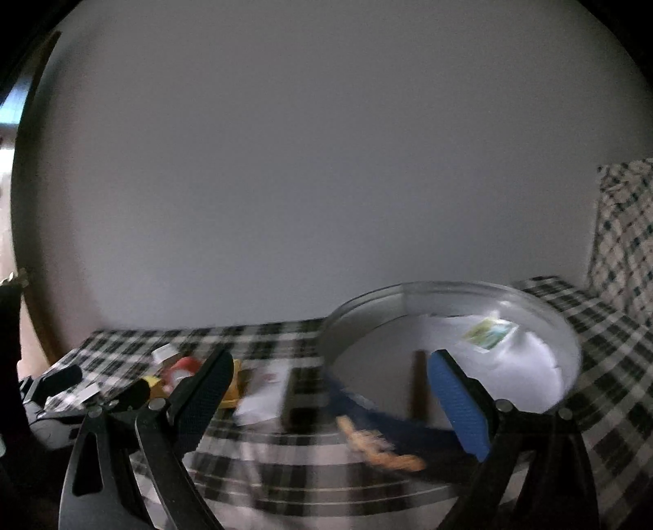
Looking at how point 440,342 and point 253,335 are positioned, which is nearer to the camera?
point 440,342

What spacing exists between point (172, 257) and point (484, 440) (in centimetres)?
49.3

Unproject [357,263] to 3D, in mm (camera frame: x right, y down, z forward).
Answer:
(45, -27, 402)

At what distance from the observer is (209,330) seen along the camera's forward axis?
0.424m

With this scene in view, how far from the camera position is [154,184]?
358 millimetres

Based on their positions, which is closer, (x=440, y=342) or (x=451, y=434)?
(x=451, y=434)

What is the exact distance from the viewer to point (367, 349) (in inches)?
11.92

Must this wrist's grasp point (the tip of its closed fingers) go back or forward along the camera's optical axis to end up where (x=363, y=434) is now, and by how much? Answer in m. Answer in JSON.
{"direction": "forward", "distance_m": 0.024}

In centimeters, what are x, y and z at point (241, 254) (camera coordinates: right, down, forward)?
(-14.5, -4.3, 39.8)

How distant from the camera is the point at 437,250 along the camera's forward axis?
0.395 meters

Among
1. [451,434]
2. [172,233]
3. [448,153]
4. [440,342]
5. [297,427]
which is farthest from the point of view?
[172,233]

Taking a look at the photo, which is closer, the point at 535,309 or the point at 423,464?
the point at 423,464

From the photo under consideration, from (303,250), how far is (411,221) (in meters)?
0.180

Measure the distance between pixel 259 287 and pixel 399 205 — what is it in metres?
0.266

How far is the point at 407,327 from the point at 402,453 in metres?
0.215

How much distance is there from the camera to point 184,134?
0.329 metres

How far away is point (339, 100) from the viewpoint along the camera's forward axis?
0.315 m

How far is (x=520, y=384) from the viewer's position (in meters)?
0.182

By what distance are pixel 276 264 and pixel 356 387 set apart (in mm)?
241

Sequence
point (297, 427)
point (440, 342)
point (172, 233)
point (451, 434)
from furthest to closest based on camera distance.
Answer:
point (172, 233) → point (440, 342) → point (297, 427) → point (451, 434)

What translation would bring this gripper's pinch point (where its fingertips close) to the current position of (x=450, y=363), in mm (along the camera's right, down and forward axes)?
(48, -3, -40)

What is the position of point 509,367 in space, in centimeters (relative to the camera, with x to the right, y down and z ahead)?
(19.7, 9.6, 20.9)

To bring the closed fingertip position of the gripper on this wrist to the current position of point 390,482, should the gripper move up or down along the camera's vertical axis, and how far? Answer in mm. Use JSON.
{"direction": "down", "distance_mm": 113}

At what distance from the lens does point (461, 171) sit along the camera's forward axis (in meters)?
0.351

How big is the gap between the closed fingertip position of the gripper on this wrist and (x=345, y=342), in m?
0.182

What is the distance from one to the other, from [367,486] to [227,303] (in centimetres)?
37.1

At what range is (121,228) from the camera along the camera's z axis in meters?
0.382
